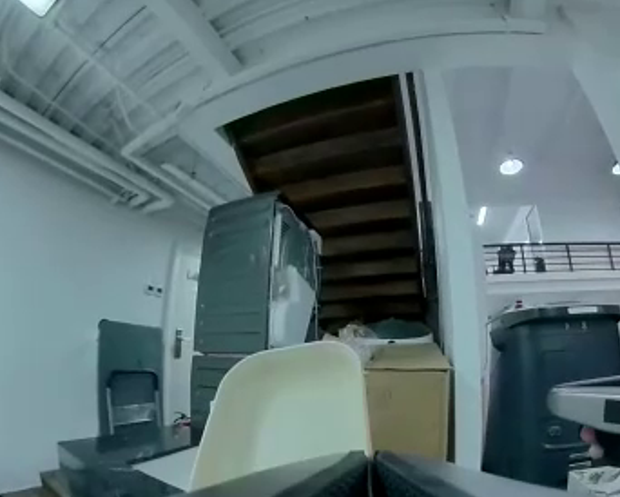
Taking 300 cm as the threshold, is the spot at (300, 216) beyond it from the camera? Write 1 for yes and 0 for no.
0
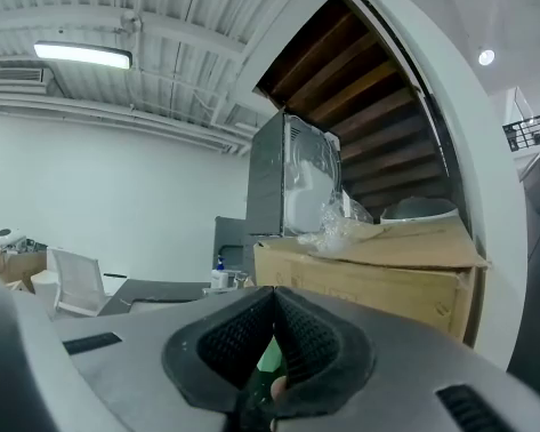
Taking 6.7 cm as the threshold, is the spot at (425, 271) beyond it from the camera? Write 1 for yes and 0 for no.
1
